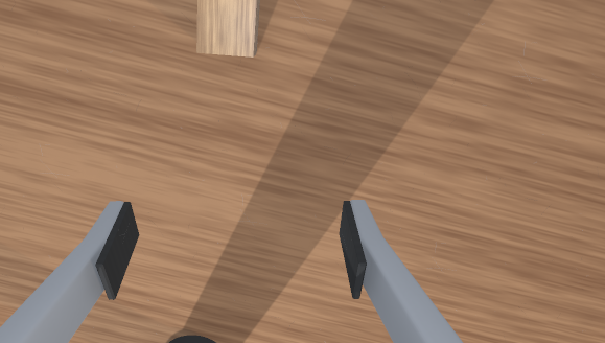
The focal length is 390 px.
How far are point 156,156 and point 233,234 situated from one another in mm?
121

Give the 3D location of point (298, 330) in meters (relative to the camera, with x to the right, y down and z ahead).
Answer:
(-0.008, 0.192, 0.483)

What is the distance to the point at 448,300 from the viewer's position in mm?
477

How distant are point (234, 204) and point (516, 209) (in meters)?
0.301

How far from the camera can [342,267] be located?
0.454m

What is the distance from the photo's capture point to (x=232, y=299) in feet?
1.518

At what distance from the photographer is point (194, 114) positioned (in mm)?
381

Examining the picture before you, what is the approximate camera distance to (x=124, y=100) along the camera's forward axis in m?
0.372

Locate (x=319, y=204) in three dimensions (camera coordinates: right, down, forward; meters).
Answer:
(0.016, 0.035, 0.424)

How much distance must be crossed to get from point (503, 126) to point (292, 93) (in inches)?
8.38

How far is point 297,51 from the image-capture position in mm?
366

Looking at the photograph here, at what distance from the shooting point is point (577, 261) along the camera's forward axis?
466 mm

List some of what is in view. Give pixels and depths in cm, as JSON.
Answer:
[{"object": "block", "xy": [227, 24], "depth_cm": 30.8}]

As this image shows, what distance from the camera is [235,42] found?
0.314 m
